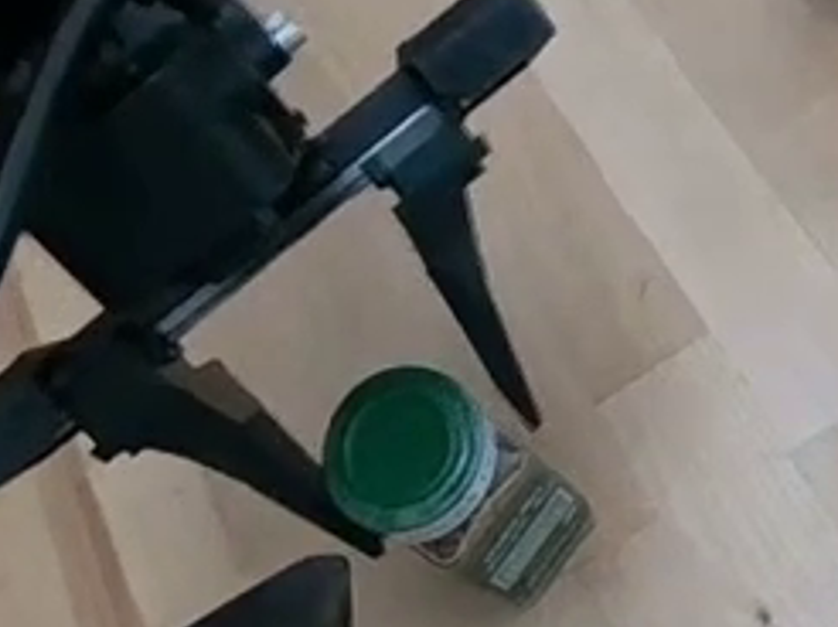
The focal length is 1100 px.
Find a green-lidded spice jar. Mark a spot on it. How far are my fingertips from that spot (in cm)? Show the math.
Where the fingertips would meet: pixel (629, 592), depth ≈ 10.9 cm
Green-lidded spice jar: pixel (434, 475), depth ≈ 27.8 cm
Forward = object depth − fingertip depth = 27.8 − 10.9 = 16.9 cm
Right of the fingertips ≈ -3.3 cm
Down from the fingertips ≈ -0.1 cm
Total distance = √(forward² + right² + down²) = √(16.9² + (-3.3)² + (-0.1)²) = 17.2 cm
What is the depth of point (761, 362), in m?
0.37
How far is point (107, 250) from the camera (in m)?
0.24
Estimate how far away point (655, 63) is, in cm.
42.2
